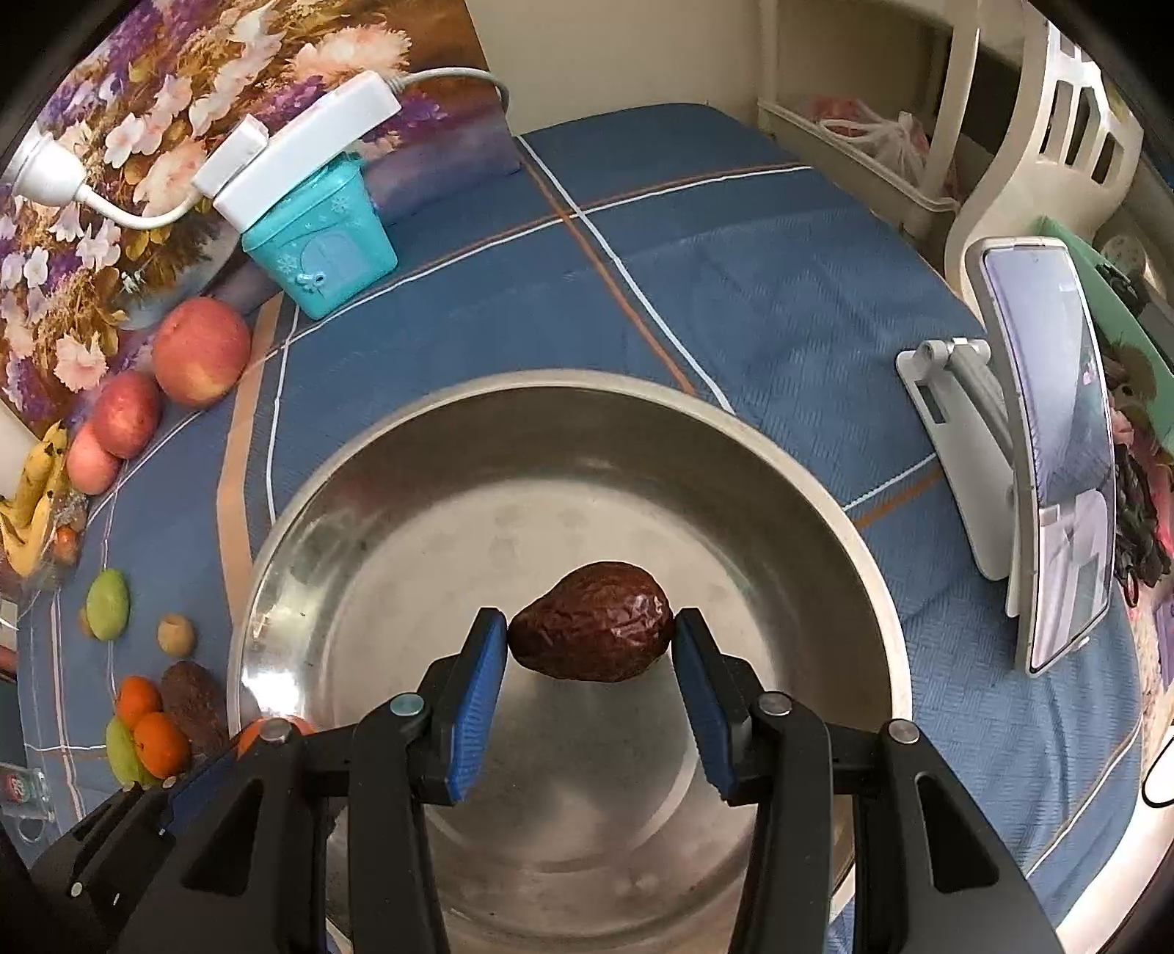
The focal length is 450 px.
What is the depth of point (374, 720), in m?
0.07
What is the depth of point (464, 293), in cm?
21.4
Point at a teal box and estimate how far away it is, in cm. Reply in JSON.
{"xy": [323, 243], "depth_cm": 19.6}
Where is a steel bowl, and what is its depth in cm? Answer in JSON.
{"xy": [593, 836], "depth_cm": 12.3}
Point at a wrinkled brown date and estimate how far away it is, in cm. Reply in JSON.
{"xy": [605, 621], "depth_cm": 10.6}
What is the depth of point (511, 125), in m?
0.29
